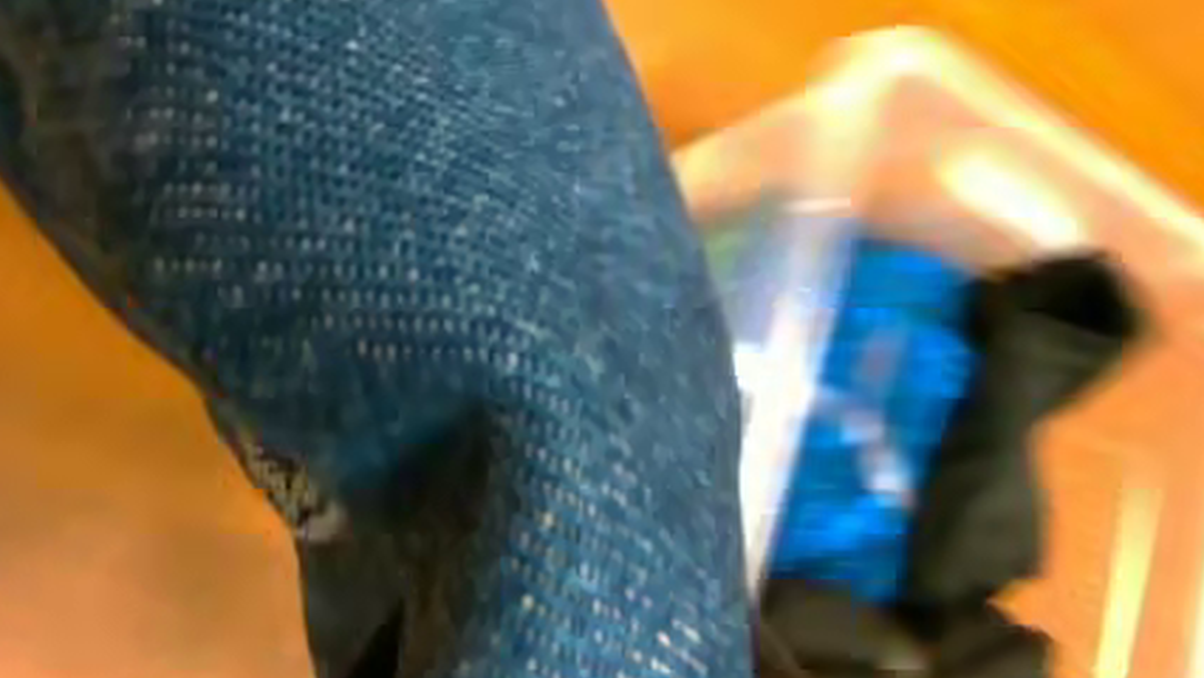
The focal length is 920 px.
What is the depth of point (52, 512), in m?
0.315
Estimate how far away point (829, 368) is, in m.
0.400
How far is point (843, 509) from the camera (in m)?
0.413
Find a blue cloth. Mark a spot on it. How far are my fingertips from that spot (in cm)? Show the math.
Where the fingertips would meet: at (574, 600), depth ~ 9.5 cm
Blue cloth: at (897, 363), depth ~ 41.4 cm
Forward = object depth - fingertip depth = 41.4 - 9.5 = 31.9 cm
Right of the fingertips ~ 14.3 cm
Down from the fingertips ~ 0.6 cm
Distance = sqrt(forward**2 + right**2 + down**2) = sqrt(31.9**2 + 14.3**2 + 0.6**2) = 35.0 cm
